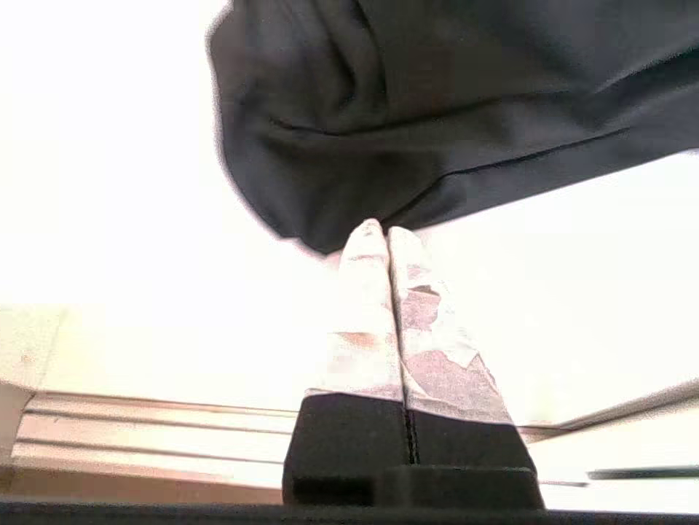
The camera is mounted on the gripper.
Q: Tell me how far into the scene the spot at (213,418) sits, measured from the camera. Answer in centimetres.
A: approximately 68.4 cm
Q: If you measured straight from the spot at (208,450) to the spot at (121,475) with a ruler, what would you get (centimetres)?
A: approximately 12.9 cm
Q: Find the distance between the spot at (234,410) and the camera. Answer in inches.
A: approximately 27.1 in
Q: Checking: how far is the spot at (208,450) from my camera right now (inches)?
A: approximately 26.2 in
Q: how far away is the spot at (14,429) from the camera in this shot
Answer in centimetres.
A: approximately 66.7 cm
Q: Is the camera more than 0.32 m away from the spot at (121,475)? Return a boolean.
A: true
